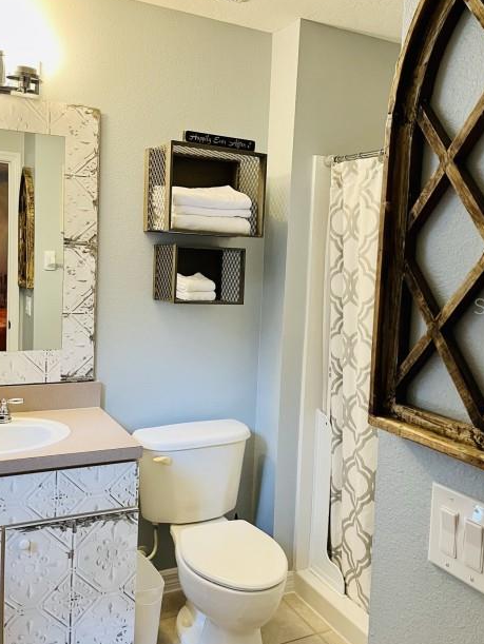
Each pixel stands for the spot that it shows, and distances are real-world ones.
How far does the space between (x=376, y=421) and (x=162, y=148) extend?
5.83 ft

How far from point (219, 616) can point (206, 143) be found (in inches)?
67.4

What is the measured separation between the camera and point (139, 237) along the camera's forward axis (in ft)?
8.63

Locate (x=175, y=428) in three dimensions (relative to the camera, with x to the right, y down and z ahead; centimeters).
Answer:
(-27, 43, 264)

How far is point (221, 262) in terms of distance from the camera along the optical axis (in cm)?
278

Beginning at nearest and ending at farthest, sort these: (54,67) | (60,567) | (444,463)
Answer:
(444,463), (60,567), (54,67)

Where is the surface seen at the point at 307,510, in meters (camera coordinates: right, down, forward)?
(0.29, 0.84, 2.88)

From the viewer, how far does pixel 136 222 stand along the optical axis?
262 cm

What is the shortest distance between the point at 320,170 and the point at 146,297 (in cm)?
92

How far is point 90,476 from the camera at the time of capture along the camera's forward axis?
205cm

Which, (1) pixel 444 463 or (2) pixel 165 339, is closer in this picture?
(1) pixel 444 463

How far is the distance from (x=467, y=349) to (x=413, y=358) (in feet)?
0.30

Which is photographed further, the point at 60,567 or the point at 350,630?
the point at 350,630

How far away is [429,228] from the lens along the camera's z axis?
0.93 meters

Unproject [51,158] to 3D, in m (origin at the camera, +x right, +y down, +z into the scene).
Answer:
(-0.72, -0.62, 2.43)

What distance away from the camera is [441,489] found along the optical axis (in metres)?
0.91

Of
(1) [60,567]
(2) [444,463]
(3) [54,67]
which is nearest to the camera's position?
(2) [444,463]

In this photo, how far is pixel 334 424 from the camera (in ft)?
8.83

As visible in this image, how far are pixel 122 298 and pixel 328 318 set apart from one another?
859 mm

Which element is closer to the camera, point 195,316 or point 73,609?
point 73,609

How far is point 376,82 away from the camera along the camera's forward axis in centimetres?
283

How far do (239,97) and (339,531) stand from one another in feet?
6.22

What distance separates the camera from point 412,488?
0.97 meters
